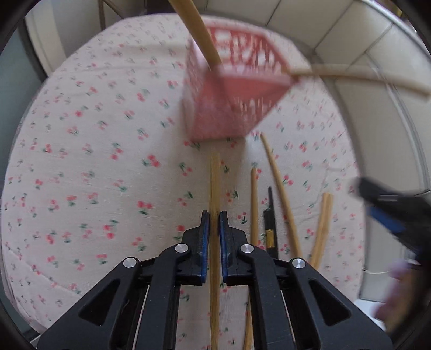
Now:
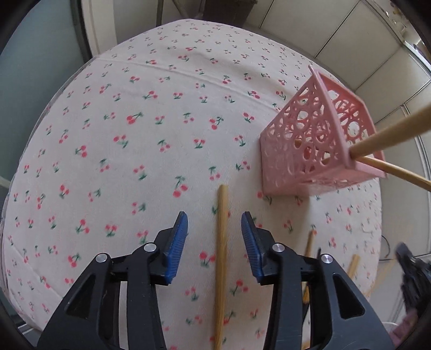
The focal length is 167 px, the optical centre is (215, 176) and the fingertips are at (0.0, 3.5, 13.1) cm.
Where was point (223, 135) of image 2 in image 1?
[149, 104]
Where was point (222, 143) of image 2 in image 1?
[148, 111]
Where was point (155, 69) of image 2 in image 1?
[95, 70]
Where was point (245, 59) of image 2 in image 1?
[171, 39]
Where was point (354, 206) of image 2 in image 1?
[310, 144]
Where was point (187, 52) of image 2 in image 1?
[120, 48]
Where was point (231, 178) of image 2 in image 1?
[158, 135]
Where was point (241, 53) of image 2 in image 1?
[169, 35]
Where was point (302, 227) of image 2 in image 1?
[240, 167]
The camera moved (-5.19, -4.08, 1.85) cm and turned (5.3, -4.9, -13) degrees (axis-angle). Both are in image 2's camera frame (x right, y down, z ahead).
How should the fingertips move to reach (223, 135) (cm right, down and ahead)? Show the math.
In image 1: (149, 104)
Lens distortion: too large to triangulate
Depth by eye: about 16.8 cm
Right of the camera = (x - centre x) * depth / focal length = (223 - 215) * 16.8 / 167 = 0.8 cm
Down from the camera = (y - centre y) * depth / focal length = (135 - 176) * 16.8 / 167 = -4.1 cm
From the fingertips = (right, down, depth) - fingertips = (0.8, -4.1, 16.8) - (0.0, 3.5, 13.1) = (0.8, -7.6, 3.7) cm
Would the fingertips close on that exact spot? no
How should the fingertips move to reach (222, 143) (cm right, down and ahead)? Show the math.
In image 1: (148, 111)
Lens distortion: too large to triangulate
Depth by eye: about 16.4 cm
Right of the camera = (x - centre x) * depth / focal length = (222 - 215) * 16.4 / 167 = 0.7 cm
Down from the camera = (y - centre y) * depth / focal length = (143 - 176) * 16.4 / 167 = -3.2 cm
From the fingertips = (right, down, depth) - fingertips = (0.7, -3.2, 16.4) - (0.0, 3.5, 13.1) = (0.7, -6.7, 3.3) cm
Would the fingertips close on that exact spot? no
